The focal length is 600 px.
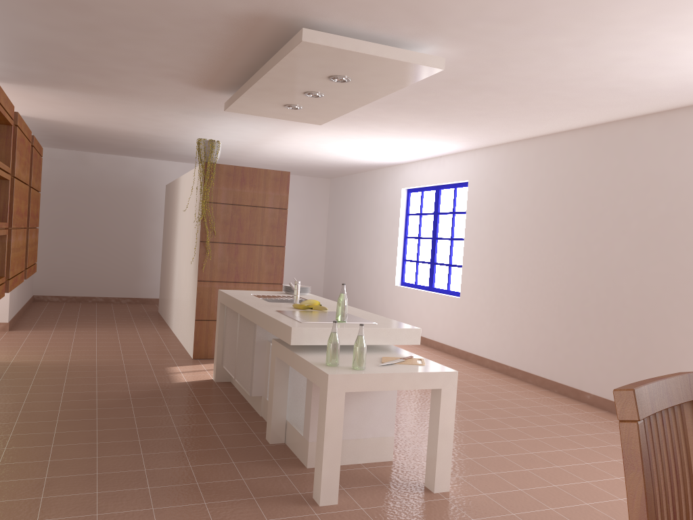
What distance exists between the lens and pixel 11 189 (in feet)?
13.0

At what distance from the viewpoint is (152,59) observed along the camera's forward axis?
4.28 meters

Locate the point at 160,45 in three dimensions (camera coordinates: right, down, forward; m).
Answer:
(-1.22, -1.41, 3.94)

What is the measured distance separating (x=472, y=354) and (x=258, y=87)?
13.5 ft

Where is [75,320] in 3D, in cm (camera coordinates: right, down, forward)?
(-364, 81, 806)

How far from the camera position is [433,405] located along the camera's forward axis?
3210mm

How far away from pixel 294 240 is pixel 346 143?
431 centimetres

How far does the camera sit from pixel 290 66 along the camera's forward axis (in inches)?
147

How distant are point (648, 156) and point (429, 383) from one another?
308 cm

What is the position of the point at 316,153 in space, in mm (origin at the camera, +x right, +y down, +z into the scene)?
(-418, -1479, 8328)

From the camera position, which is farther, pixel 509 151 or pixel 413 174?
pixel 413 174

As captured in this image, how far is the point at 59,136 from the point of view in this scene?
330 inches

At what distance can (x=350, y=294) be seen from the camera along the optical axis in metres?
10.4

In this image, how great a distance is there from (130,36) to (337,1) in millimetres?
1534

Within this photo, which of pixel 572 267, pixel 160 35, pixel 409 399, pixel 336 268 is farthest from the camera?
pixel 336 268

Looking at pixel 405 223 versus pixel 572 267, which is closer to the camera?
pixel 572 267

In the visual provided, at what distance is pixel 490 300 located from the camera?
22.1 ft

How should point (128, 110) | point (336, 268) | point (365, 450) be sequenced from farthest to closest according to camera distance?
point (336, 268), point (128, 110), point (365, 450)

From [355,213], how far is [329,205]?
132 centimetres

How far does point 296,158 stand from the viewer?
8951 millimetres

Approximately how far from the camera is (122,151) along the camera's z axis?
9527 millimetres

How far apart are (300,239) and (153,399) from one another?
7032 mm

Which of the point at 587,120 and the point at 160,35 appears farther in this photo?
the point at 587,120
